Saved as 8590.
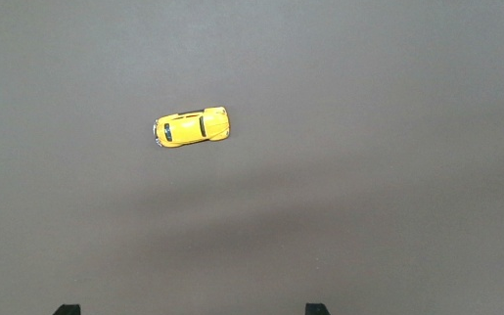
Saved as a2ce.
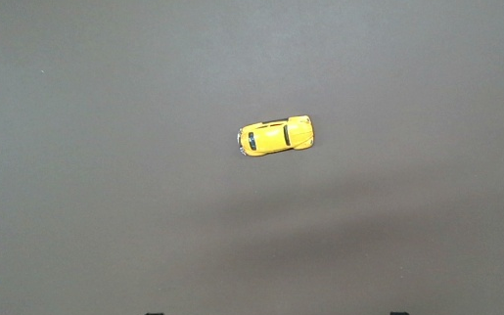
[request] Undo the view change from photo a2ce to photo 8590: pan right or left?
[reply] left
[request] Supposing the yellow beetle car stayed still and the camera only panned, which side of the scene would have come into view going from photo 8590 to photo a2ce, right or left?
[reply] left
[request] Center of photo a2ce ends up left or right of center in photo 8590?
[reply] left
